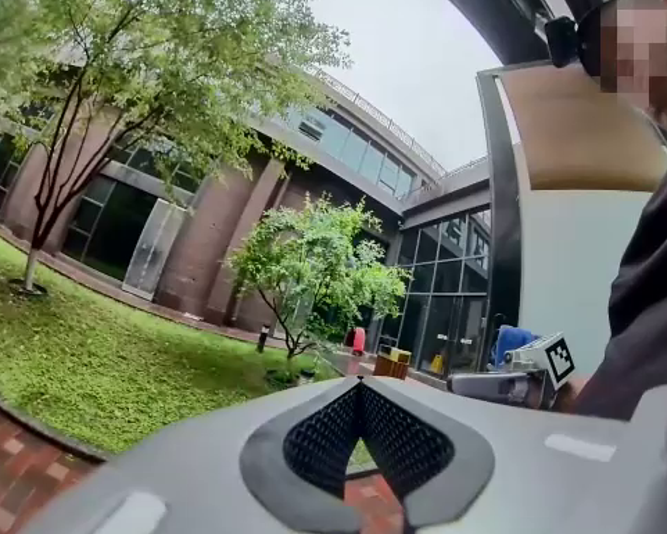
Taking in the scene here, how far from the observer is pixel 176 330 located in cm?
317.0

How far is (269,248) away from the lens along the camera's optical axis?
8.815 ft

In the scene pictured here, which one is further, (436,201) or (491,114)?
(436,201)

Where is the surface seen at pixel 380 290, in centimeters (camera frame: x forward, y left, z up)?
(287.8, -66.2, -33.1)

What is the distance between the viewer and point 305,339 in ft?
9.744

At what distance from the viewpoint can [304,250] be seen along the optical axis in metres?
2.618

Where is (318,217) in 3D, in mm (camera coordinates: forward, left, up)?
(3101, 232, 746)

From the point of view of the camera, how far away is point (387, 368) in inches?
118.70

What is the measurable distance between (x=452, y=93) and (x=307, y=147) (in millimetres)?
4247

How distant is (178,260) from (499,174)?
20.268 ft

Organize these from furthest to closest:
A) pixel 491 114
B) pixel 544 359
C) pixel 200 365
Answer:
pixel 200 365, pixel 491 114, pixel 544 359

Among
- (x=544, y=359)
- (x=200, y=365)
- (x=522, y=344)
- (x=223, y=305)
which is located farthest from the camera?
(x=223, y=305)

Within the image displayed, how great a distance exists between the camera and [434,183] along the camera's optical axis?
5.912m

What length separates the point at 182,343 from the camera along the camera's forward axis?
272.1 cm

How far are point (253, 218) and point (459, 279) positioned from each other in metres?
5.840

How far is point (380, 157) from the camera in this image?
6.853 meters

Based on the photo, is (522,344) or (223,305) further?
(223,305)

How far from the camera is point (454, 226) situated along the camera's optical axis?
556.7 centimetres

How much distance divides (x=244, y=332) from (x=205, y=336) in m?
1.459

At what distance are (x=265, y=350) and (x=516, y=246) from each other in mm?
4318

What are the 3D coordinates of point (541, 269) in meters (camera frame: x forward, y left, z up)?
(0.397, -0.540, 0.001)

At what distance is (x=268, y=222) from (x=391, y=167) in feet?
19.145

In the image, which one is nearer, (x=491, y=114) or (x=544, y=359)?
(x=544, y=359)
